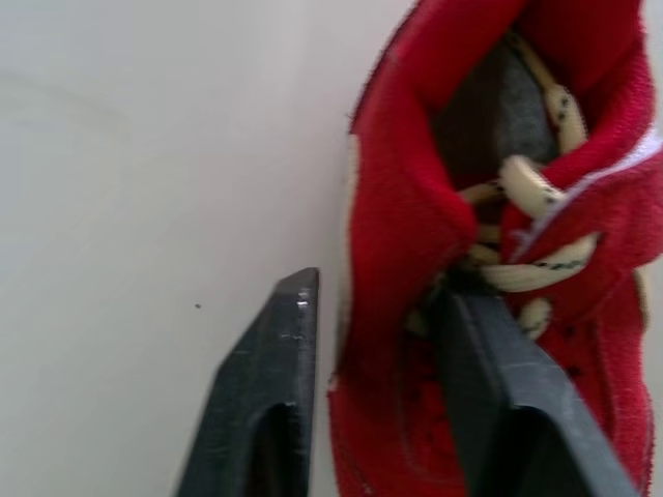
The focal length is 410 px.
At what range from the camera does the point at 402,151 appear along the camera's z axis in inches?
2.90

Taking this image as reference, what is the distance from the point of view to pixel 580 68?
0.08 metres

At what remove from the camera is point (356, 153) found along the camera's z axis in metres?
0.08

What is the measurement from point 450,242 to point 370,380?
0.119 ft

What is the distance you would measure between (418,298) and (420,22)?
52 millimetres

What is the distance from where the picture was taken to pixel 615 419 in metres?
0.09

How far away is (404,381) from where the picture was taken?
87 millimetres

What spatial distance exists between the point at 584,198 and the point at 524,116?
0.079 ft

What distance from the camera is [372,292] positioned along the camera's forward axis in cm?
8.2

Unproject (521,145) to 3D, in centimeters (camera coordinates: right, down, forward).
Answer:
(3.9, -2.2, 8.5)

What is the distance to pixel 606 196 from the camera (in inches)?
2.80

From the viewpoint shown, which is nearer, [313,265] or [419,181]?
[419,181]

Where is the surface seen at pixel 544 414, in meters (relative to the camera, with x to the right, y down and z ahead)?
(0.030, 0.023, 0.058)

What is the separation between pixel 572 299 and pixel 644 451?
4.1 cm

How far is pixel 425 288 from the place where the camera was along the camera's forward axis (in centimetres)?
7.9

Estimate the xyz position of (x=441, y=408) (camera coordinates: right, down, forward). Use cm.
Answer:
(2.2, 3.3, 8.5)

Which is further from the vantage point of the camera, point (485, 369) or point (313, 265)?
point (313, 265)

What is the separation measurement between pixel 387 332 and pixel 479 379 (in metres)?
0.02

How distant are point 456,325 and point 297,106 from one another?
72mm

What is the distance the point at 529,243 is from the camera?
74 millimetres

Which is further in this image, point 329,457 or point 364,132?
point 329,457
